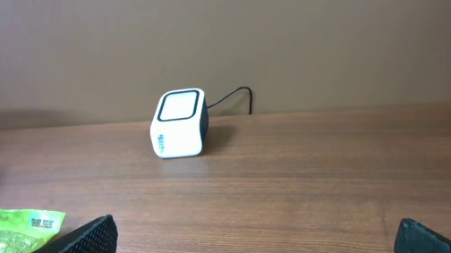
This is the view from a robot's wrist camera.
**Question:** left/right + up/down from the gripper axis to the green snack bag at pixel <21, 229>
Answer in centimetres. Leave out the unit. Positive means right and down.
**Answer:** (-29.8, 20.0)

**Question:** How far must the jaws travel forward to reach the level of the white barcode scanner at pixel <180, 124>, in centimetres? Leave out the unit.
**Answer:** 37.9

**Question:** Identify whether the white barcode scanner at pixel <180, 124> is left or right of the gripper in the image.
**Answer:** left

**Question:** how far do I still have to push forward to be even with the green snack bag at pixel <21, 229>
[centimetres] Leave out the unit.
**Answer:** 20.2

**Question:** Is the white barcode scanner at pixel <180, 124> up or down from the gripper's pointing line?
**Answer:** down

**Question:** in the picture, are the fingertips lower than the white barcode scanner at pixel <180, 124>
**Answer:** yes

